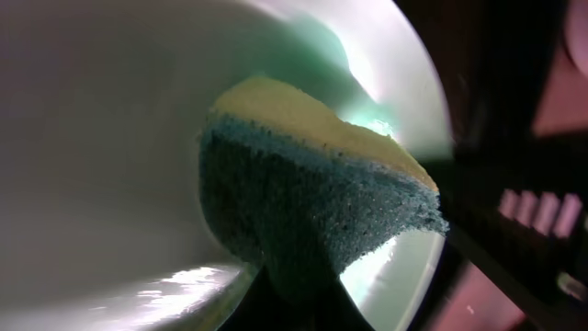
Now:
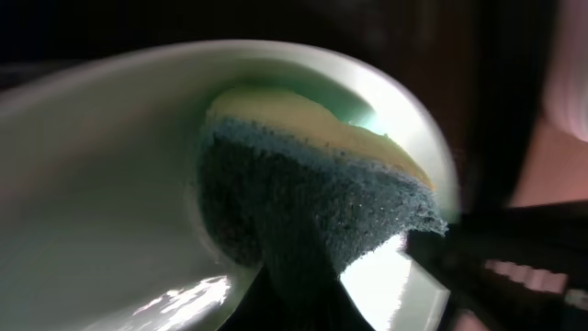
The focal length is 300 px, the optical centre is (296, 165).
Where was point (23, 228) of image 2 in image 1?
out of view
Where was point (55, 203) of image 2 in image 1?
out of view
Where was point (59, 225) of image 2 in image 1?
out of view
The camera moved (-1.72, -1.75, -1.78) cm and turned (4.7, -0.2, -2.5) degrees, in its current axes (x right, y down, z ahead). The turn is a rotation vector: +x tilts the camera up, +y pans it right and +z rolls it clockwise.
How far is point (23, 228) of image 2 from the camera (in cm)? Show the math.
Match in image 1: out of view, so can't triangulate
Depth ~ 9.6 cm
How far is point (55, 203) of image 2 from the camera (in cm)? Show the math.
Match in image 1: out of view, so can't triangulate
Depth ~ 9.7 cm
